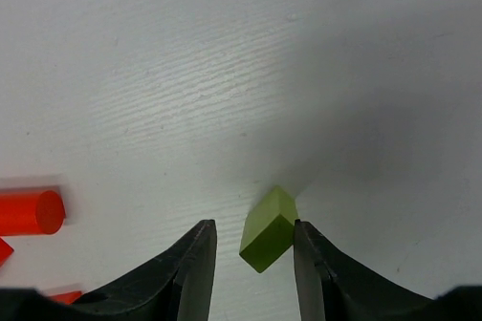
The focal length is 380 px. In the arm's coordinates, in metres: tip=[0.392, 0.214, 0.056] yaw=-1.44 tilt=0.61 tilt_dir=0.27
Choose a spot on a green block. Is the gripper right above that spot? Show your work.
Green block: at (269, 229)
Where the gripper would land: (259, 207)
Error right in the image: about 0.006 m
Error up in the image: about -0.003 m
Image right, in the arm's axes = (cos(yaw), sin(yaw)) = (cos(-1.44), sin(-1.44)) = (0.130, -0.991)
Image up, in the arm's axes = (-sin(yaw), cos(yaw)) = (0.991, 0.130)
Move = error right * image right + error up * image up = 0.006 * (0.130, -0.991) + (-0.003) * (0.991, 0.130) = (-0.002, -0.006) m
Goal = tip + move = (0.392, 0.214) + (-0.002, -0.006) = (0.390, 0.208) m
Distance to move = sqrt((-0.002)^2 + (-0.006)^2) = 0.006 m
Lined up (within 0.02 m)? 0.006 < 0.02, so yes
